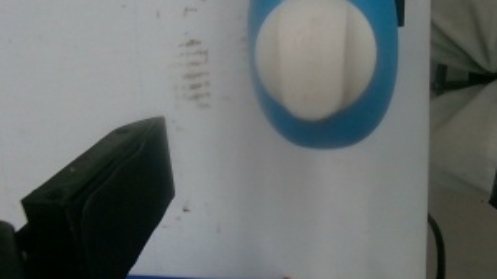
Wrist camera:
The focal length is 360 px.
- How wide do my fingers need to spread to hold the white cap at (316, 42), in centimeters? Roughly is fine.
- 3 cm.
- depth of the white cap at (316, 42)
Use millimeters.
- 85 mm.
